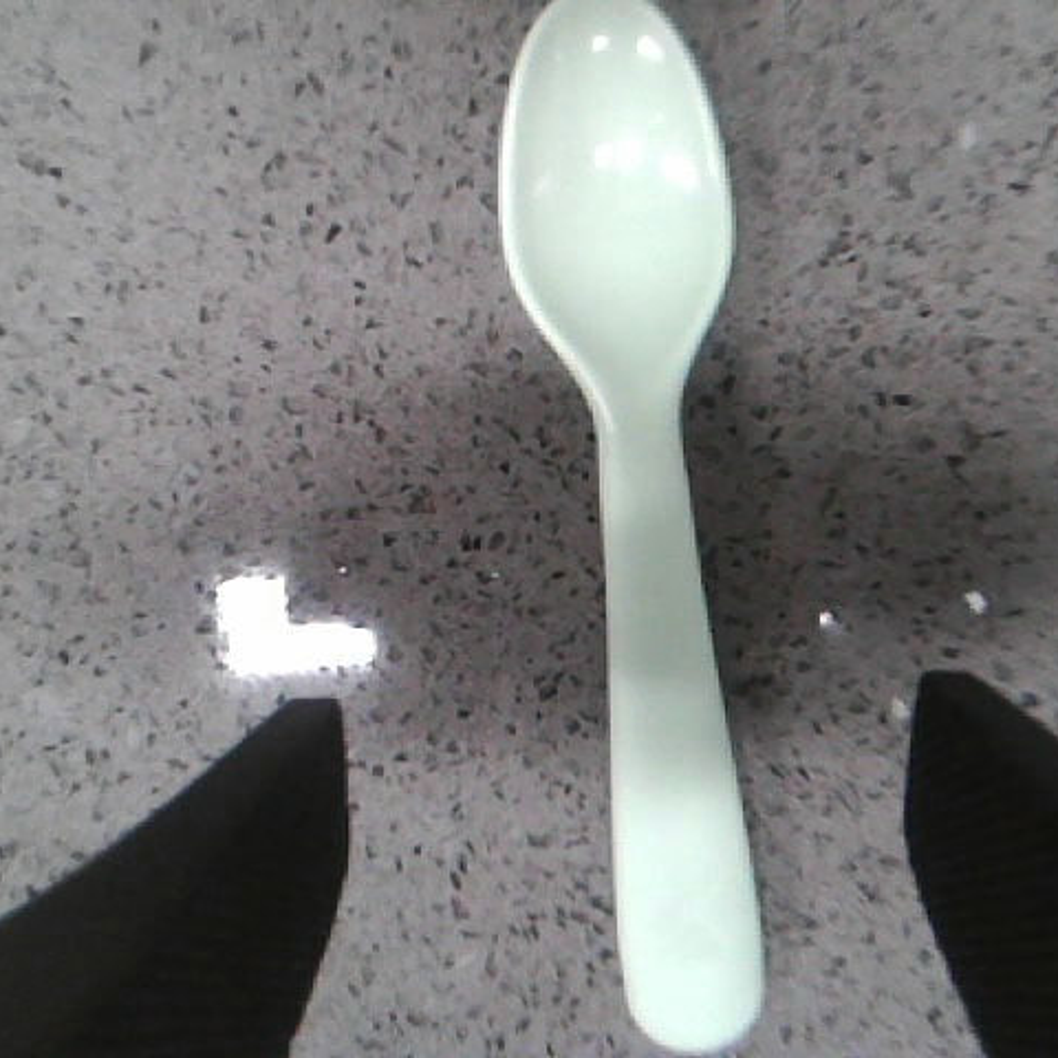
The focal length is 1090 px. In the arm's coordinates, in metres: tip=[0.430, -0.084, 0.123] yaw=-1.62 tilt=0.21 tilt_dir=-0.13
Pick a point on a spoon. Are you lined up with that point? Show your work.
Spoon: pixel (616, 197)
Going straight down, the gripper lands at: (615, 642)
Error right in the image ≈ -0.001 m
Error up in the image ≈ 0.063 m
Image right, in the arm's axes = (cos(yaw), sin(yaw)) = (cos(-1.62), sin(-1.62)) = (-0.049, -0.999)
Image up, in the arm's axes = (-sin(yaw), cos(yaw)) = (0.999, -0.049)
Move = error right × image right + error up × image up = -0.001 × (-0.049, -0.999) + 0.063 × (0.999, -0.049) = (0.063, -0.002) m
Goal = tip + move = (0.430, -0.084) + (0.063, -0.002) = (0.493, -0.086) m
Length of the move = √(0.063² + (-0.002)²) = 0.063 m
Lined up (within 0.02 m)? 0.063 ≥ 0.02, so no
